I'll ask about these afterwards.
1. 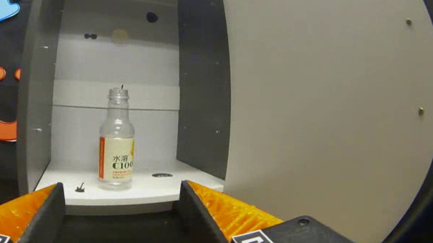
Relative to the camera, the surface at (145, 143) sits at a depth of 23.3 in.
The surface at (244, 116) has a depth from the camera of 15.4 in.
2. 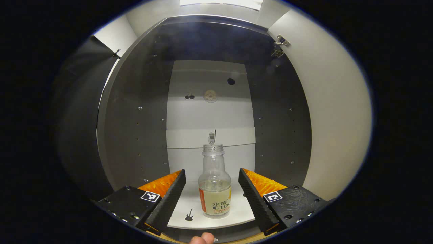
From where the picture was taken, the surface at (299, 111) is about 7.4 in away.
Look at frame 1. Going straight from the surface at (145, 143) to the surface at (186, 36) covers 13.3 in.
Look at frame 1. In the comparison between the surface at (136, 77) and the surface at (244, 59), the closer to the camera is the surface at (244, 59).
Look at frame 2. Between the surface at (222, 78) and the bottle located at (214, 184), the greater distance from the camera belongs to the surface at (222, 78).
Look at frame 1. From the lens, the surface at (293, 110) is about 11.9 in away.
